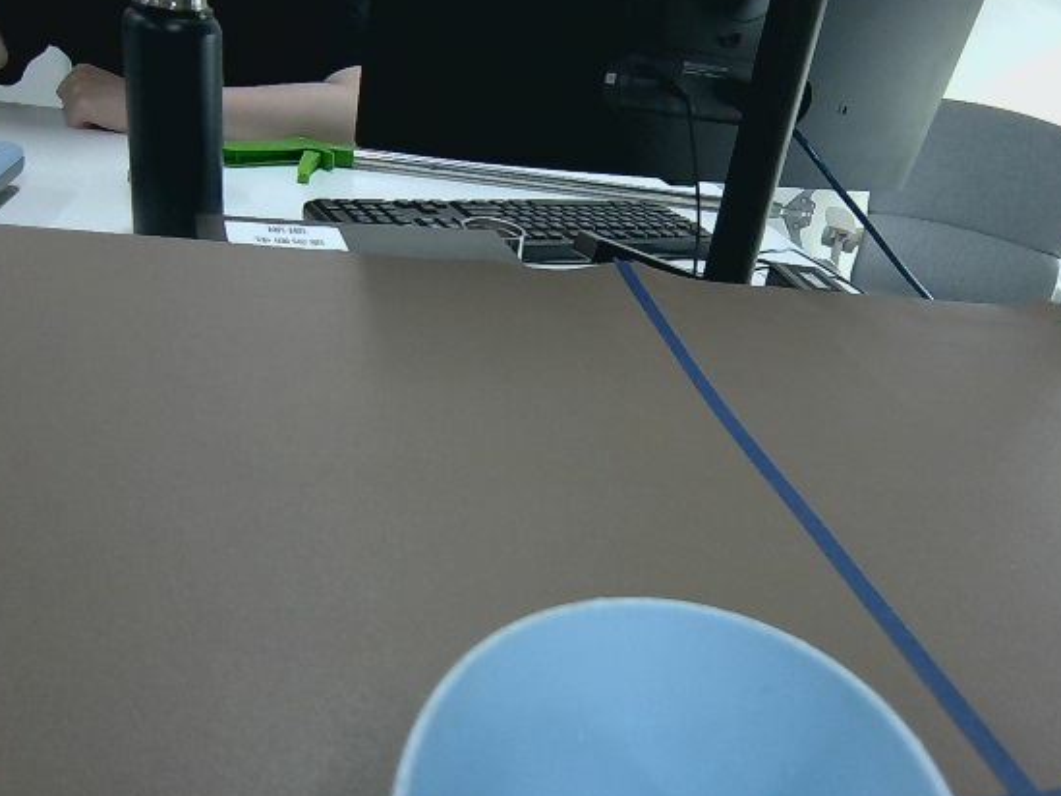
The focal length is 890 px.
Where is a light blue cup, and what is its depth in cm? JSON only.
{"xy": [594, 795], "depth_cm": 19.7}
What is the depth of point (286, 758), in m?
0.221
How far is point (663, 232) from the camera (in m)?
0.950
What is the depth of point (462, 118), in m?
0.622
